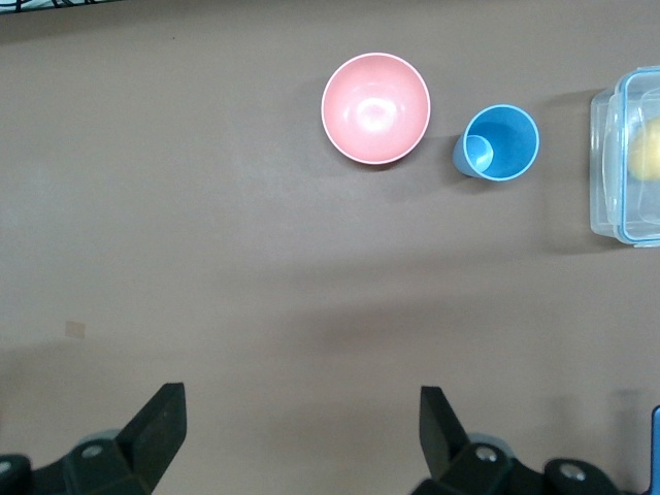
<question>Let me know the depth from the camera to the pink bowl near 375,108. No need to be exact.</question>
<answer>The camera sees the pink bowl near 375,108 at a depth of 53 centimeters.</answer>
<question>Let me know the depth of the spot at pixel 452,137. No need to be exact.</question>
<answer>The camera sees the spot at pixel 452,137 at a depth of 54 centimeters.</answer>
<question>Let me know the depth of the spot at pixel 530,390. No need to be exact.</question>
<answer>The camera sees the spot at pixel 530,390 at a depth of 57 centimeters.</answer>
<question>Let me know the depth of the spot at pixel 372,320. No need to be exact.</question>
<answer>The camera sees the spot at pixel 372,320 at a depth of 57 centimeters.</answer>
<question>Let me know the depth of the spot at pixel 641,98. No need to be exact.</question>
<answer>The camera sees the spot at pixel 641,98 at a depth of 48 centimeters.</answer>
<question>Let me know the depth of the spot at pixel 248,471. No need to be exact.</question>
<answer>The camera sees the spot at pixel 248,471 at a depth of 61 centimeters.</answer>
